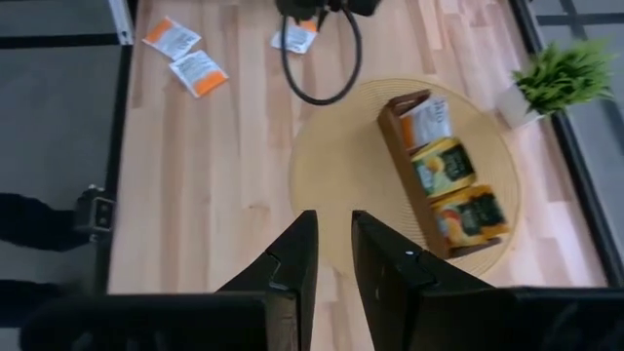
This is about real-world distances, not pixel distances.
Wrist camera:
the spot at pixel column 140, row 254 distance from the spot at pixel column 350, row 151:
0.35 metres
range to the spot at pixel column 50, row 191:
1.31 metres
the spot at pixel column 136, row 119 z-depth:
0.52 metres
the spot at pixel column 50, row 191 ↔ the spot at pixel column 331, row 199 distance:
1.38 metres
